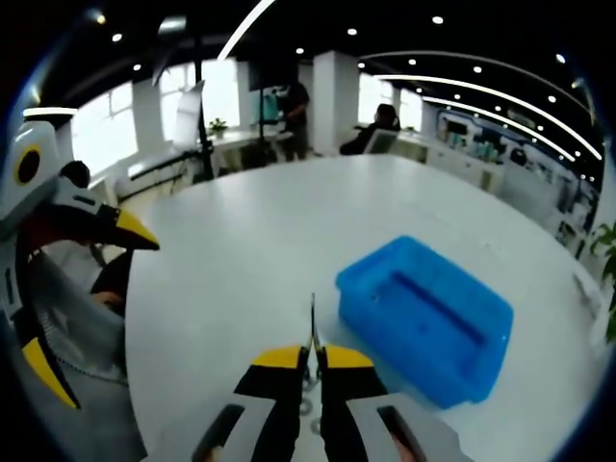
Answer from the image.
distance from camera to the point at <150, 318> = 18 centimetres
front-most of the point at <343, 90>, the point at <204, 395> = the point at <204, 395>
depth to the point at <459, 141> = 335 centimetres
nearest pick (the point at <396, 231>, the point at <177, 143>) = the point at <396, 231>
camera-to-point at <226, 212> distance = 40 centimetres
